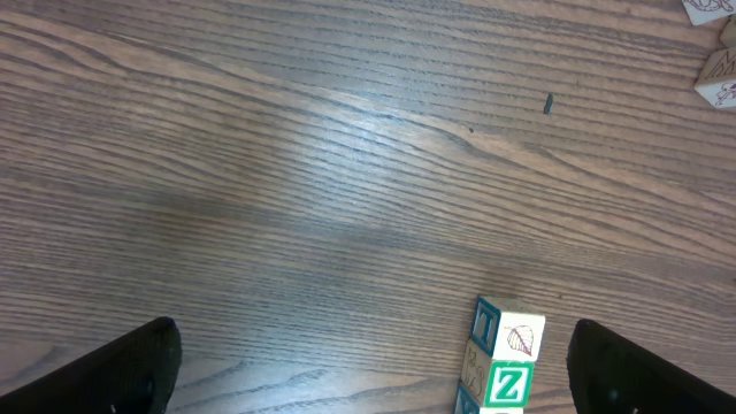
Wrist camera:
Is the gripper going to be short of the white block located at x=717, y=81 even after moving 8.2 centimeters in the direction it points? (Y/N)
Y.
what correction lines the end effector up with the white block located at x=717, y=81? horizontal and vertical
Answer in a sentence.
Aligning the claw with the white block located at x=717, y=81 in the tool frame takes 23.6 centimeters right and 3.9 centimeters up.
